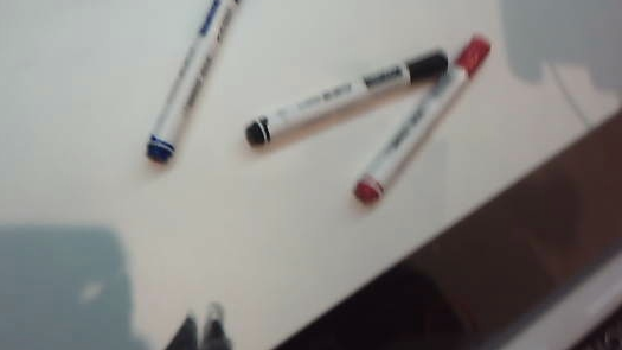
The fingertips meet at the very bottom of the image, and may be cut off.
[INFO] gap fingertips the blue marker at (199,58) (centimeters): 24.0
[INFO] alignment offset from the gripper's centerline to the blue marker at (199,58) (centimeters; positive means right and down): [-2.5, 4.2]
